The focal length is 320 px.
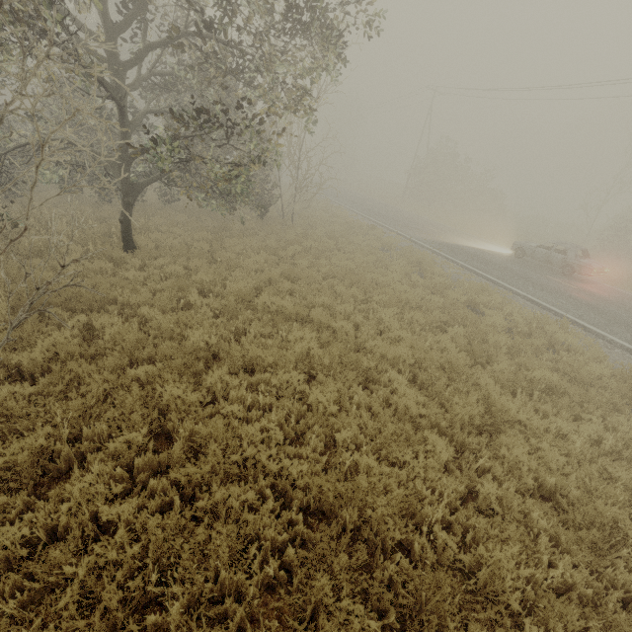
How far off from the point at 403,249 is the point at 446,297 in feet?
18.4

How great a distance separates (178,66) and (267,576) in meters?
13.0

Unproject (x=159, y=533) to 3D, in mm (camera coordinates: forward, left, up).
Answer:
(3021, 1497, -2082)

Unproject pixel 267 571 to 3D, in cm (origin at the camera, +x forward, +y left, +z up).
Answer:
(326, 50, -263)

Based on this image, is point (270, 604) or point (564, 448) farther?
point (564, 448)

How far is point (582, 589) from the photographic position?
11.4 feet

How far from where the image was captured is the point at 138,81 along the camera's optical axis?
9203mm

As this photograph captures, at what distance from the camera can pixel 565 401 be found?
6.36 m

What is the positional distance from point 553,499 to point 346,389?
11.4 ft

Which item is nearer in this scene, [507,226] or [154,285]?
[154,285]

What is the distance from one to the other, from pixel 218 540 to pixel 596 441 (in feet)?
22.4

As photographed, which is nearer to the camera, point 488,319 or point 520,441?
point 520,441

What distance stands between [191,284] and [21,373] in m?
3.97

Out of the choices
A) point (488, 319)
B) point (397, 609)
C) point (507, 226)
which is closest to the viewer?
point (397, 609)

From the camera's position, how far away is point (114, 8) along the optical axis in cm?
2391

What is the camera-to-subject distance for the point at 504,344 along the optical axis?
812 cm

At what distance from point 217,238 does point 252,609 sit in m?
11.4

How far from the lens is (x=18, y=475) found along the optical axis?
364 cm

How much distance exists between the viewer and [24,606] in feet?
9.41

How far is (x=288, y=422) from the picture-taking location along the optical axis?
5242 mm

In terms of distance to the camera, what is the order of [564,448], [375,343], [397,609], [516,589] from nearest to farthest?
[397,609]
[516,589]
[564,448]
[375,343]
